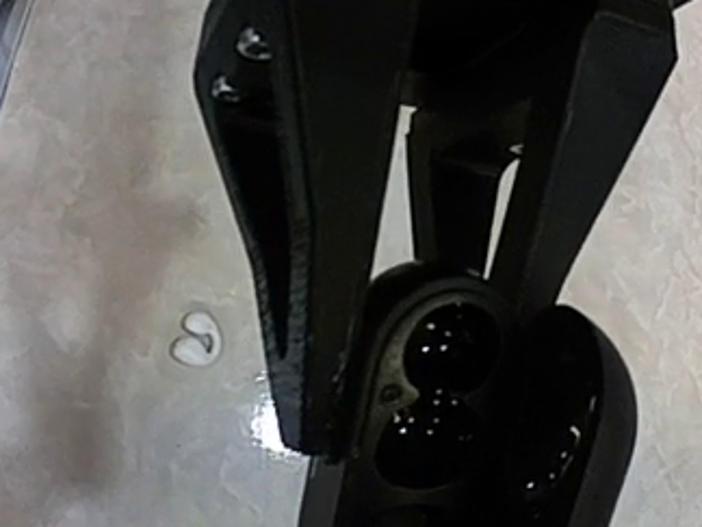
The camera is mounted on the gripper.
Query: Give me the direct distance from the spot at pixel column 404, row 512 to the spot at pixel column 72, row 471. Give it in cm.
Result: 28.6 centimetres
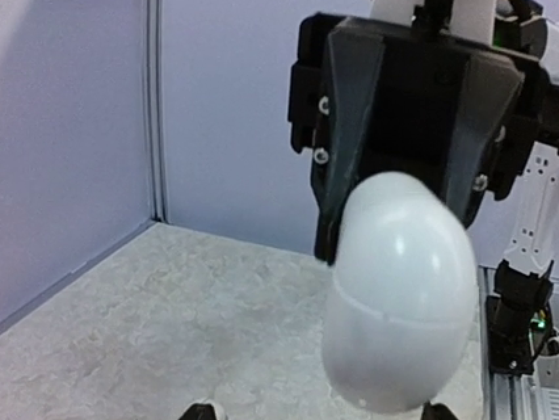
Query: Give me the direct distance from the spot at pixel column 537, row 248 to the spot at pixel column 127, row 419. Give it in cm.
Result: 57.0 centimetres
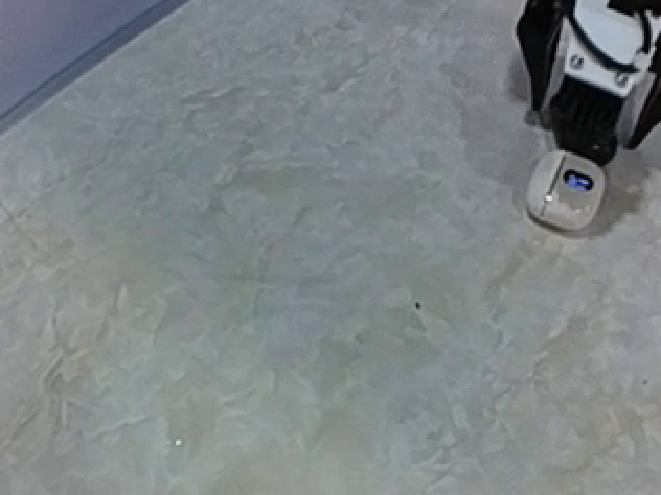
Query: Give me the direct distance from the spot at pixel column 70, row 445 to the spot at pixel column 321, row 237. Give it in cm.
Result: 19.3 centimetres
